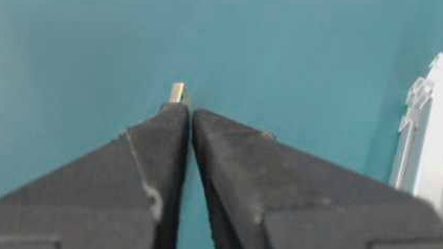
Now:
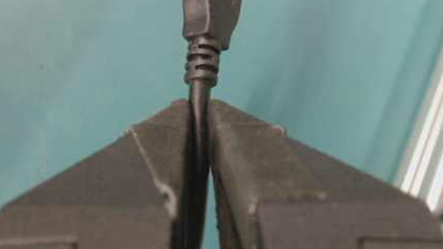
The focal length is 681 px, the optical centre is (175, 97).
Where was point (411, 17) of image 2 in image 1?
[356, 167]
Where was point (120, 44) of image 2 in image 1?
hidden
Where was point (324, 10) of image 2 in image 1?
hidden
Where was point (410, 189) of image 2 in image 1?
out of view
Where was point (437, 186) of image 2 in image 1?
out of view
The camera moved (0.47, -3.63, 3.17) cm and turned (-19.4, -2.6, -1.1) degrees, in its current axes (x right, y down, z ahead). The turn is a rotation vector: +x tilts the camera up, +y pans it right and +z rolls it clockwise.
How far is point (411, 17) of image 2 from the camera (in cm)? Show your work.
Match in image 1: (356, 167)
Lens distortion: small
Corrected for the turn = (356, 167) rotated by (19.4, 2.6, 1.1) degrees = (395, -64)
Shift in y = -64 - 17 = -81 px
Pixels from centre = -64 - 97 = -161 px
Depth = (focal length · move down - pixels from centre · move ahead) / shift = (681 · (-3.63) - (-161) · 3.17) / (-81) = (-2472.03 - (-510.37)) / (-81) = -1961.66 / (-81) = 24.2 cm
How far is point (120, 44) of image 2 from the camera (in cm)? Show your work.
Match in image 1: hidden, so can't triangulate
Depth by eye ≈ 22.1 cm
